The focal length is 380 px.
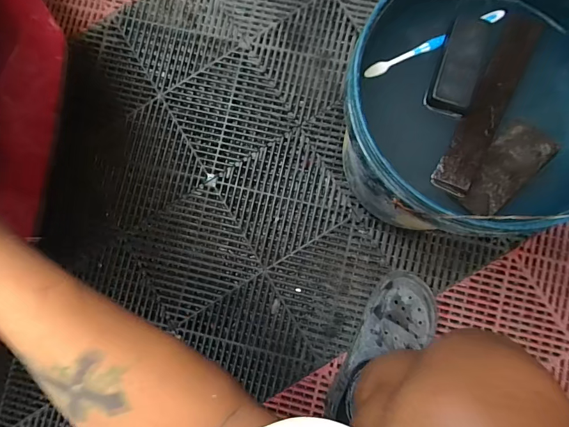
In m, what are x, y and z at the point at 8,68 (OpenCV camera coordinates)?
(-0.343, -0.179, 0.476)

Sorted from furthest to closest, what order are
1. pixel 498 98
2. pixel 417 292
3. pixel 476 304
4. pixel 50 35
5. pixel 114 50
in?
pixel 114 50
pixel 476 304
pixel 417 292
pixel 50 35
pixel 498 98

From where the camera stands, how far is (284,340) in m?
0.70

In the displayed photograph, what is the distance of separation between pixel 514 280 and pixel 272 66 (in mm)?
612

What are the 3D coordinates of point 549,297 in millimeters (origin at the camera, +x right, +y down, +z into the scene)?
(486, 154, 712)

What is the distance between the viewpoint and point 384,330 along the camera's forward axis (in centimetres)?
62.6

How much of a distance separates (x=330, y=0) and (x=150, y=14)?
14.46 inches

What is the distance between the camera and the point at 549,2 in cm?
46.3

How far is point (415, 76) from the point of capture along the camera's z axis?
496mm

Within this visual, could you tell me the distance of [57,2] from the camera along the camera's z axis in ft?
2.65

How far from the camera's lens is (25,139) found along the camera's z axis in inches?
18.97

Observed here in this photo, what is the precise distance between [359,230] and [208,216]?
28.8cm

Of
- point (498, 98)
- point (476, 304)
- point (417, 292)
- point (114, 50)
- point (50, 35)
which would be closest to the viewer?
point (498, 98)

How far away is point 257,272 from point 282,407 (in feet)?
0.81

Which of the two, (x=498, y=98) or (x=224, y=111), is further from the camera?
(x=224, y=111)

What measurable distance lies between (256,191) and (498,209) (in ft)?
1.36

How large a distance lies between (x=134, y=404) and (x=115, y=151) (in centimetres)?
60.1

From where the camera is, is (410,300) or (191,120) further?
(191,120)

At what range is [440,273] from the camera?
71.6cm

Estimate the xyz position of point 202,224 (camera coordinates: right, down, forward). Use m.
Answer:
(-0.156, 0.021, 0.734)

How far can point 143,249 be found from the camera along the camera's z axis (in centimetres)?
73.6

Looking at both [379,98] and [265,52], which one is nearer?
[379,98]

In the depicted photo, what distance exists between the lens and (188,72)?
0.77 metres
